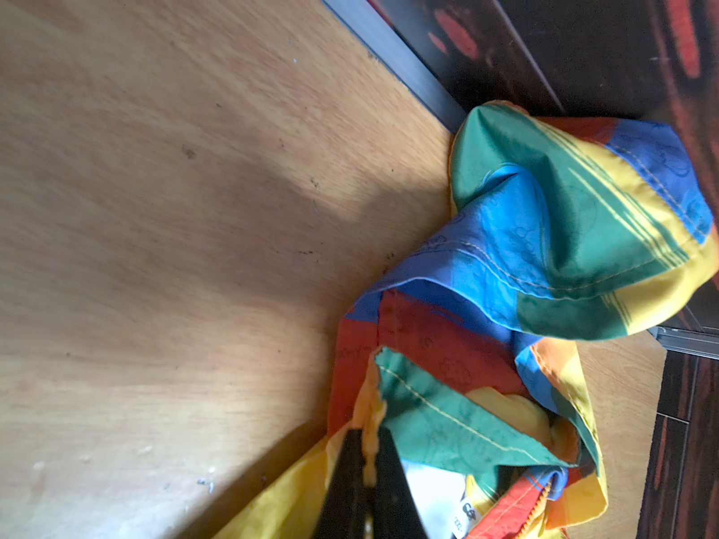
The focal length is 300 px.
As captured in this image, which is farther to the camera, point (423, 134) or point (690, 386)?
point (690, 386)

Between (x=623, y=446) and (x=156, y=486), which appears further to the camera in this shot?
(x=623, y=446)

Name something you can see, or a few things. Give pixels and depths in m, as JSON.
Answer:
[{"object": "jacket", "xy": [574, 223], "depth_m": 0.152}]

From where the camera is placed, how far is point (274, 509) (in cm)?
12.7

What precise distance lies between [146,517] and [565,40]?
0.856 feet

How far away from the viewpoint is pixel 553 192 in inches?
6.12

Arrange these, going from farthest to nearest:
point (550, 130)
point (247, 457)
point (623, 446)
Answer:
1. point (623, 446)
2. point (550, 130)
3. point (247, 457)

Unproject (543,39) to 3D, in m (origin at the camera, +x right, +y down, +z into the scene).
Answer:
(0.091, -0.107, 0.150)

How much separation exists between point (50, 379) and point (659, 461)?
2.679 ft

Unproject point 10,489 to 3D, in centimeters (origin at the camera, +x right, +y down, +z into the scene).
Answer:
(-10.3, 6.0, 9.0)

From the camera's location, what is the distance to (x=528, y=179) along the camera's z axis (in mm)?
163

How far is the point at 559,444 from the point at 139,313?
235mm

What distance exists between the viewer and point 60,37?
3.65 inches

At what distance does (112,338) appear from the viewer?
0.334 feet

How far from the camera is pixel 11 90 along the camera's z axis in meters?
0.088

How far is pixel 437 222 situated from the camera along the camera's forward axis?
7.27 inches

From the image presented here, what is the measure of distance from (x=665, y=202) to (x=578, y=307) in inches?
2.35

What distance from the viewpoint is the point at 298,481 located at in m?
0.132
